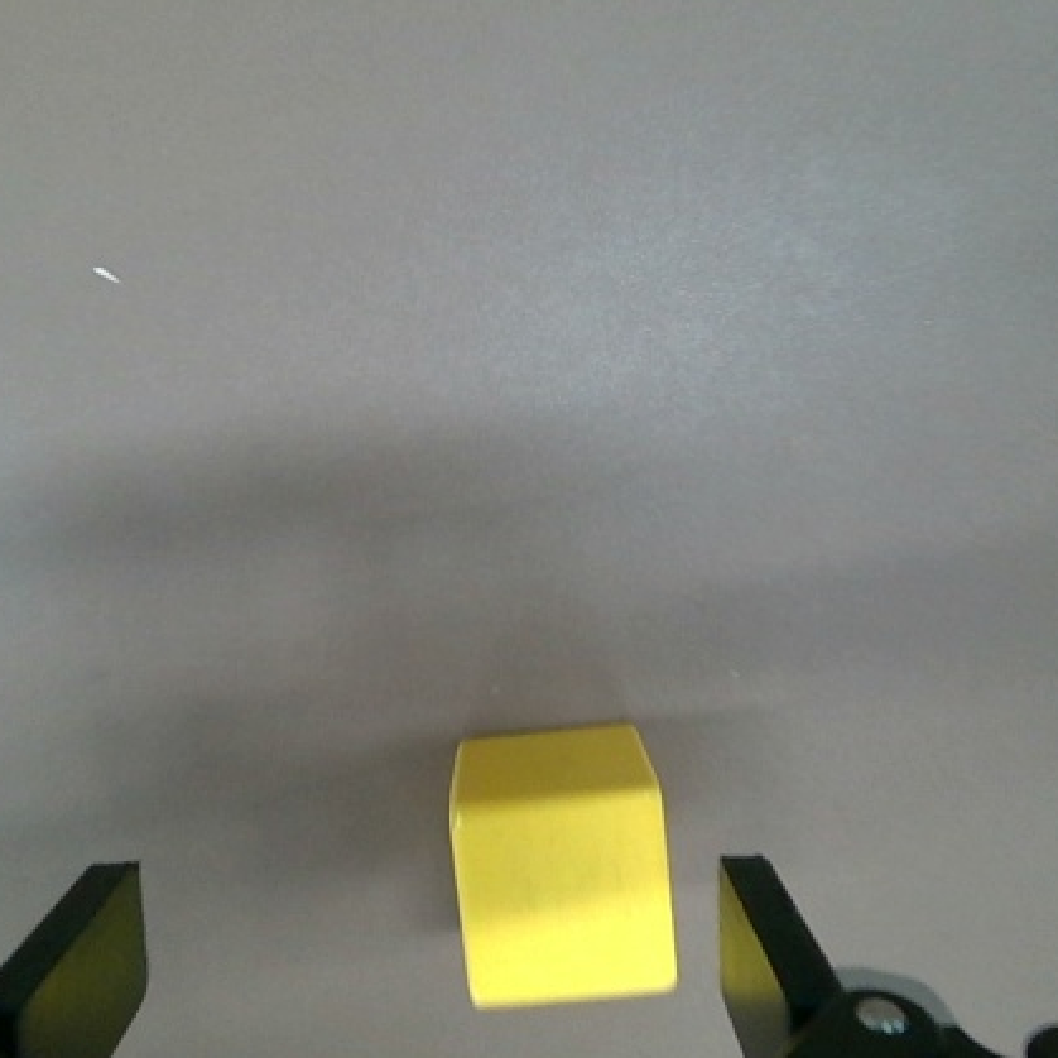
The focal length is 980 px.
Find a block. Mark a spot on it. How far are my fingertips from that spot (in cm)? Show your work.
Where the fingertips would meet: at (431, 877), depth ≈ 16.4 cm
Block: at (559, 867), depth ≈ 22.9 cm
Ahead = object depth - fingertip depth = 22.9 - 16.4 = 6.5 cm
Right of the fingertips ≈ 2.6 cm
Down from the fingertips ≈ 2.1 cm
Total distance = √(ahead² + right² + down²) = √(6.5² + 2.6² + 2.1²) = 7.3 cm
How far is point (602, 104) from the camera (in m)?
0.248
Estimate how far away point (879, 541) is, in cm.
26.2
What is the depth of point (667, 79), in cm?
24.7
